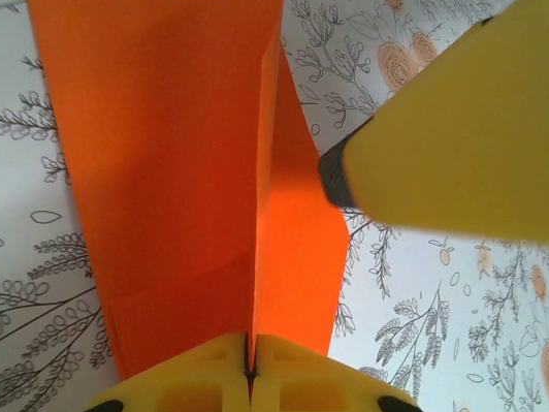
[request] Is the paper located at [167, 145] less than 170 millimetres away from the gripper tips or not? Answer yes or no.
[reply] yes
